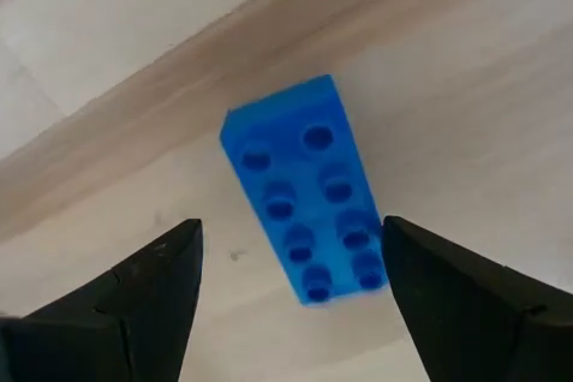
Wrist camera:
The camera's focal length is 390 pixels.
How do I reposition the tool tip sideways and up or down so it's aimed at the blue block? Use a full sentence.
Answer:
Relative to where the gripper currently aims, the blue block lies 5 mm right and 14 mm up.
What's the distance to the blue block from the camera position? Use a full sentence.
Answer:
The blue block is at a depth of 107 mm.
